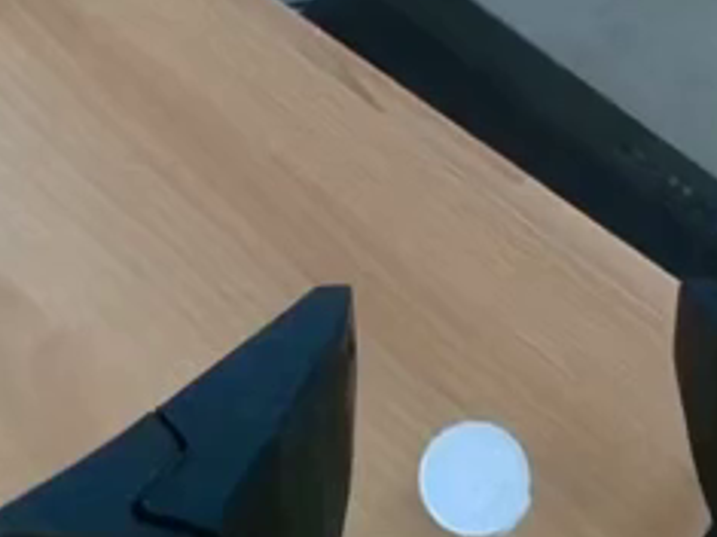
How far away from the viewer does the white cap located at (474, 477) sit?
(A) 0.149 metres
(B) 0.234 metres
(B) 0.234 metres
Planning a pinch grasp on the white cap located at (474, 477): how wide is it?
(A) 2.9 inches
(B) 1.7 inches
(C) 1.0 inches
(C) 1.0 inches
